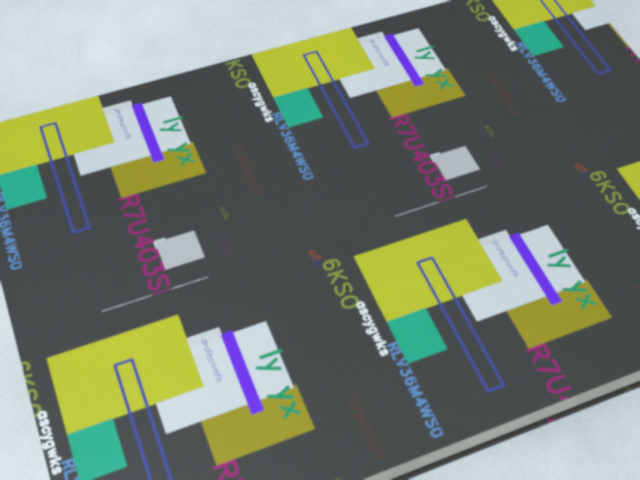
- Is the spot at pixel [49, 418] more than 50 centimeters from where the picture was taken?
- no
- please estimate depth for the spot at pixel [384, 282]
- The spot at pixel [384, 282] is at a depth of 25.0 centimeters.
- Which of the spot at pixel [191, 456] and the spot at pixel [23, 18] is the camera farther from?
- In terms of distance to the camera, between the spot at pixel [191, 456] and the spot at pixel [23, 18] the larger belongs to the spot at pixel [23, 18].
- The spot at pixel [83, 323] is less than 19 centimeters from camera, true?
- no
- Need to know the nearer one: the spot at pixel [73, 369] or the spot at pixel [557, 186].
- Of the two, the spot at pixel [73, 369] and the spot at pixel [557, 186], the one nearest the camera is the spot at pixel [73, 369].
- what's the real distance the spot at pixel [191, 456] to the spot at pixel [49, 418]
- As the crow flies, the spot at pixel [191, 456] to the spot at pixel [49, 418] is 3.7 centimeters.
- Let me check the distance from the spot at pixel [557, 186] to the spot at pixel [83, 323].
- Straight-line distance, the spot at pixel [557, 186] to the spot at pixel [83, 323]: 14.1 centimeters.
